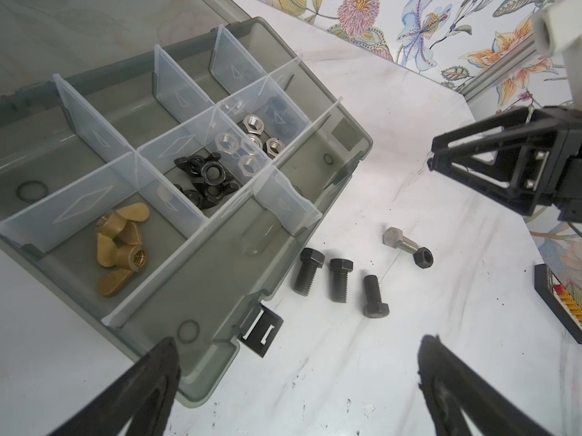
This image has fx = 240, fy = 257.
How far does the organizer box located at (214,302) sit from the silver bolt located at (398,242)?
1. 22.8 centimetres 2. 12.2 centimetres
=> 1
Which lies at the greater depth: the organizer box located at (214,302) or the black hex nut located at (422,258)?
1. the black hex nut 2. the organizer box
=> 1
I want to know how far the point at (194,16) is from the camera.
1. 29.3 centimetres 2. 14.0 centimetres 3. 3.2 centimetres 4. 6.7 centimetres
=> 1
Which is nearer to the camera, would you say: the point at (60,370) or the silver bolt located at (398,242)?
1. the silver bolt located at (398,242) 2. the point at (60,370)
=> 2
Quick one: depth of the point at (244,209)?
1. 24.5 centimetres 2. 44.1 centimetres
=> 1
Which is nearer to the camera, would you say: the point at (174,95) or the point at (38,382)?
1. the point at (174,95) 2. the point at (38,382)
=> 2
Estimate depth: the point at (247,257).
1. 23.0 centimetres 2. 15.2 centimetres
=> 1
